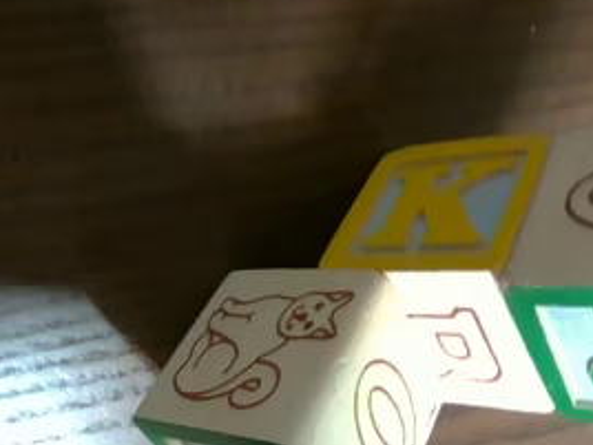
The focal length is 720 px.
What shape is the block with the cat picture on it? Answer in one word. Cube
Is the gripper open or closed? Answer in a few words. Can't tell, no gripper visible
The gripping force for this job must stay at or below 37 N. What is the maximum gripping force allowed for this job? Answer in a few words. 37 N
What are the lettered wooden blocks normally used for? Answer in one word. Play
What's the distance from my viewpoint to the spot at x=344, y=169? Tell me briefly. 0.125 m or so.
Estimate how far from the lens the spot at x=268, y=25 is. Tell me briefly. 0.111 m, roughly.
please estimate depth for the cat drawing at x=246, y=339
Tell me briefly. About 0.099 m from the camera.
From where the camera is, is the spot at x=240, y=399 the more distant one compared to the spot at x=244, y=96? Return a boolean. False
